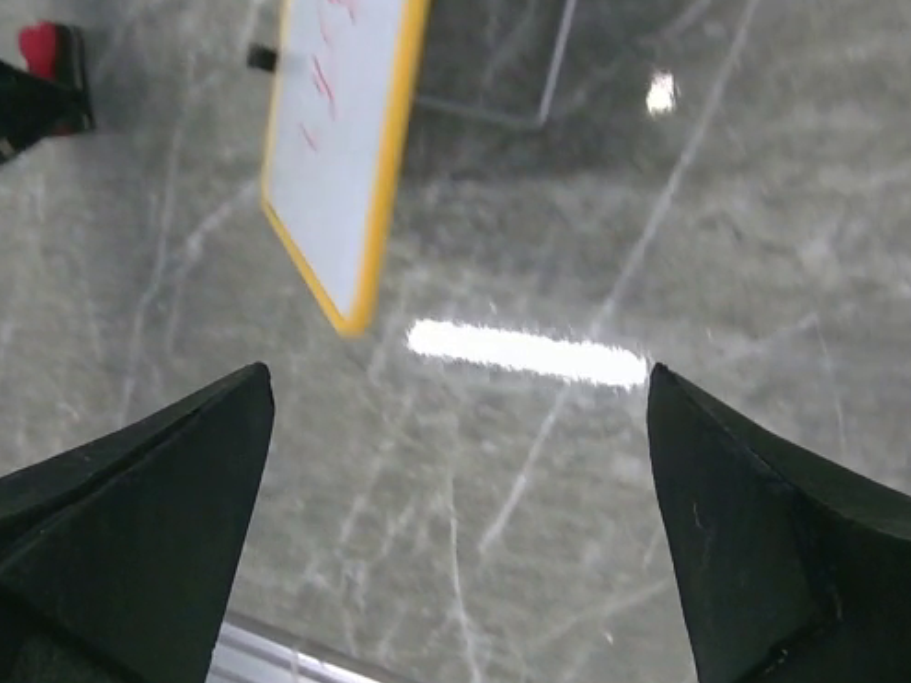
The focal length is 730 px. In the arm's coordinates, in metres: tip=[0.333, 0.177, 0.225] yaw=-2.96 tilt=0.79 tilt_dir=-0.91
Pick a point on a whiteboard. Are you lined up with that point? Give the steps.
Whiteboard: at (348, 50)
Going straight down, the gripper lands at: (670, 254)
Error right in the picture ≈ -0.094 m
Error up in the picture ≈ 0.082 m
Picture right, in the arm's axes = (cos(yaw), sin(yaw)) = (cos(-2.96), sin(-2.96)) = (-0.984, -0.181)
Picture up, in the arm's axes = (-sin(yaw), cos(yaw)) = (0.181, -0.984)
Move = error right · picture right + error up · picture up = -0.094 · (-0.984, -0.181) + 0.082 · (0.181, -0.984) = (0.107, -0.064) m
Goal = tip + move = (0.333, 0.177) + (0.107, -0.064) = (0.440, 0.113) m
Distance to move = √(0.107² + (-0.064)²) = 0.125 m
Lined up (within 0.02 m)? 0.125 ≥ 0.02, so no
